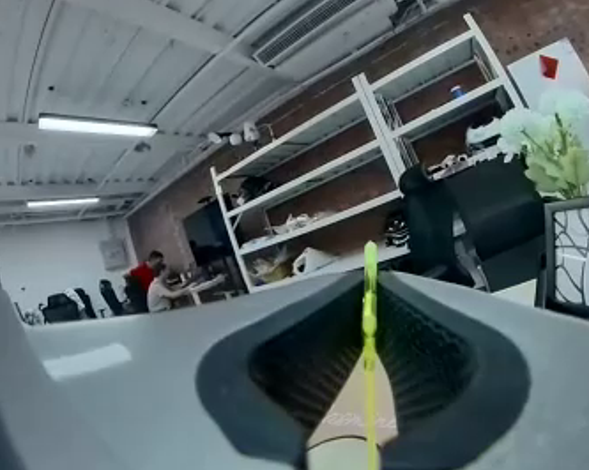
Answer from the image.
Work out how far pixel x=407, y=75 is from the camera's viewpoint. No need to be exact. Reply in plain English.
Answer:
The depth is 1.6 m.
How far does pixel x=545, y=115 sit from pixel x=386, y=172? No need to be exact. Reply in plain English.
Answer:
The distance is about 2.4 m.
What is the depth value of pixel x=239, y=45? No need to be exact. Reply in plain English.
Answer:
It's roughly 2.1 m from the lens.
distance from camera to pixel x=404, y=25? No need to be exact. Reply in plain English.
Answer:
1.8 m or so.
